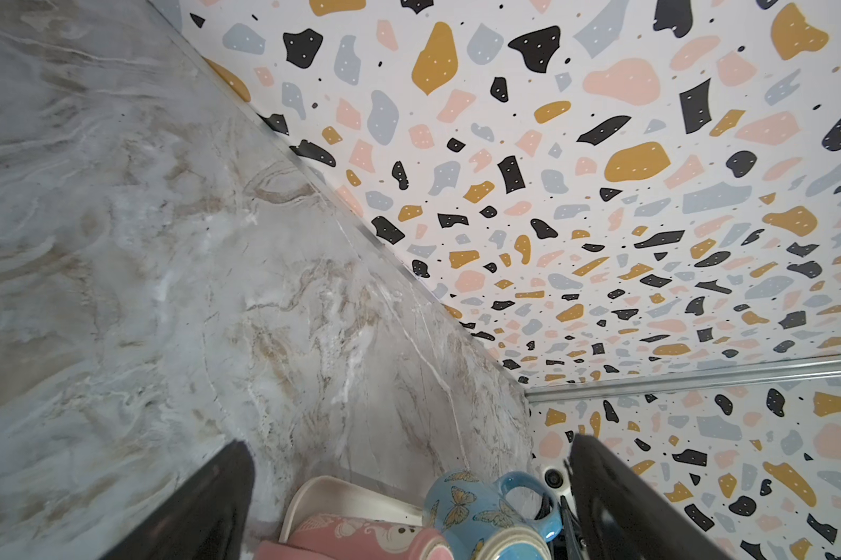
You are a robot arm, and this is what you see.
Prompt: If your gaze crosses the photo side to side and lands on the handle @ (535, 485) later than the pink mug @ (347, 539), which edge is it heading toward, left or right? Answer in JSON.
Response: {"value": "right"}

Prompt: From the camera's view, the handle @ (535, 485) is on which side of the pink mug @ (347, 539): left or right? Answer in JSON.
Response: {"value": "right"}

